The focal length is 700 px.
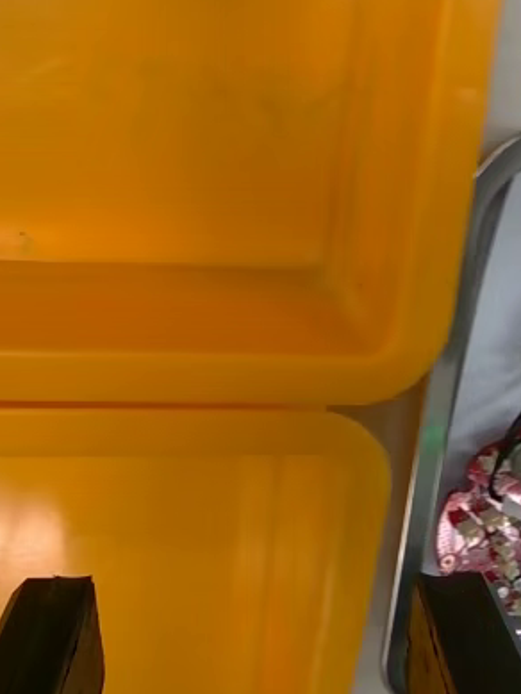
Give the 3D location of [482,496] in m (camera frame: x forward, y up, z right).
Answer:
(0.300, -0.062, 0.092)

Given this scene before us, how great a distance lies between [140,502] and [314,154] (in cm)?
15.4

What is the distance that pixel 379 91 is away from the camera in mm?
210

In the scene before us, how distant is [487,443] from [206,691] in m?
0.171

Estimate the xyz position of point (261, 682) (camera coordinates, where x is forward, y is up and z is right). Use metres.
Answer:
(0.326, -0.147, 0.000)

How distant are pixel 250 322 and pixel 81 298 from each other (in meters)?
0.054

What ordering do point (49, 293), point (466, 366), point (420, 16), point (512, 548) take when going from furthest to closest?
point (512, 548)
point (466, 366)
point (49, 293)
point (420, 16)

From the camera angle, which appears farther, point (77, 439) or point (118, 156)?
point (118, 156)

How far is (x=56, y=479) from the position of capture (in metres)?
0.280

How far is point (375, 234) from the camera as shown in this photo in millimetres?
214

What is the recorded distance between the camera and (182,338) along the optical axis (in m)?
0.204

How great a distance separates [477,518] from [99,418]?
0.179 metres

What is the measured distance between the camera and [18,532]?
0.943 ft

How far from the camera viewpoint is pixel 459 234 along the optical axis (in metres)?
0.192

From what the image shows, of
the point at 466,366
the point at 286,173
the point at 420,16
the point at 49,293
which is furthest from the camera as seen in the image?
the point at 466,366

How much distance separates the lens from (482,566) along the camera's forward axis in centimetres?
31.4

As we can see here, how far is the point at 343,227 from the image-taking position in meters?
0.245

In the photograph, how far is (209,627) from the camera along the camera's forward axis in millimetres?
322

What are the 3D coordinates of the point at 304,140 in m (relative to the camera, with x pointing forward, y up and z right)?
(0.240, 0.073, 0.015)

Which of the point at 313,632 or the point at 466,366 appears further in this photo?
the point at 466,366

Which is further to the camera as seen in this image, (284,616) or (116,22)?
(284,616)

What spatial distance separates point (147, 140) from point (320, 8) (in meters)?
0.073

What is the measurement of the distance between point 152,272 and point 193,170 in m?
0.039
